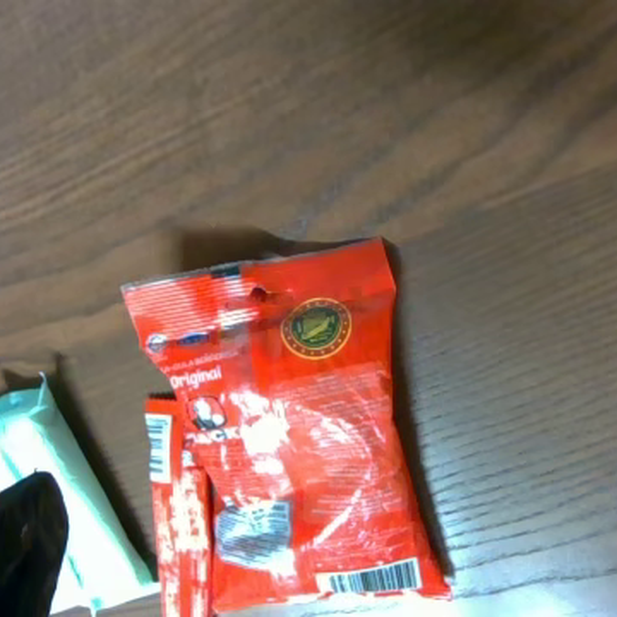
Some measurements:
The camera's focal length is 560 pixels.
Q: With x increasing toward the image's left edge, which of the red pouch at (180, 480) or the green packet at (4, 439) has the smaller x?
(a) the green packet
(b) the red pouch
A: b
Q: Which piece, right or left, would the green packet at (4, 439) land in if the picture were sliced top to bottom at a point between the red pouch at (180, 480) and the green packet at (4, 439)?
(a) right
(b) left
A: b
